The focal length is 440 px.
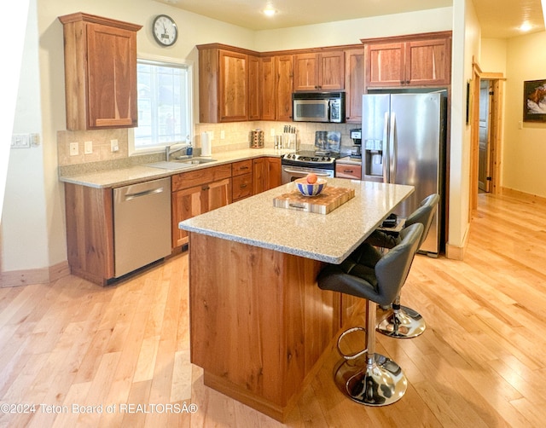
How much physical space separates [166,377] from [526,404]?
6.34 feet

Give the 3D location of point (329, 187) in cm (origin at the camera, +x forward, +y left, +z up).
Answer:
(317, -41, 19)

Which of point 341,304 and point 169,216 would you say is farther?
point 169,216

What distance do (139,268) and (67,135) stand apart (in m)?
1.34

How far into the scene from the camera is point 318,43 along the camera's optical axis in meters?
5.86

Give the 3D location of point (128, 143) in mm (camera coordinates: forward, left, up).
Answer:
(4531, 1477, 719)

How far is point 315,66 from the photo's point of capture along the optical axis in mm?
5719

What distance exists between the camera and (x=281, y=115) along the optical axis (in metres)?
6.07

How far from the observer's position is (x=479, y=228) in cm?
572

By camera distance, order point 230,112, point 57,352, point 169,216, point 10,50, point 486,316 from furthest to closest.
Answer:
point 230,112, point 169,216, point 486,316, point 57,352, point 10,50

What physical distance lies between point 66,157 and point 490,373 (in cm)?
367

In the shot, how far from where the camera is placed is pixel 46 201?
3.82 metres

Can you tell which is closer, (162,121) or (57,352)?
(57,352)

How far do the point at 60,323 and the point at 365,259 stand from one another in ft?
7.22

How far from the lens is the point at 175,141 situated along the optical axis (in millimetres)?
5250

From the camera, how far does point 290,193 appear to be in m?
2.95

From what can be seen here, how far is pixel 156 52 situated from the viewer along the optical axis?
4.78 metres

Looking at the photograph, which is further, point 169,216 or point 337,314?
point 169,216

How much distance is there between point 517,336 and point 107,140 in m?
3.83

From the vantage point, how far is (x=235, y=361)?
2.27 meters

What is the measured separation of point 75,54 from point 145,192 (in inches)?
50.4

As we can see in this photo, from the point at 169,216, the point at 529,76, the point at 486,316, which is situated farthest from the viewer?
the point at 529,76

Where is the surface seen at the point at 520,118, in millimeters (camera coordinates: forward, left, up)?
(7453, -4165, 1598)
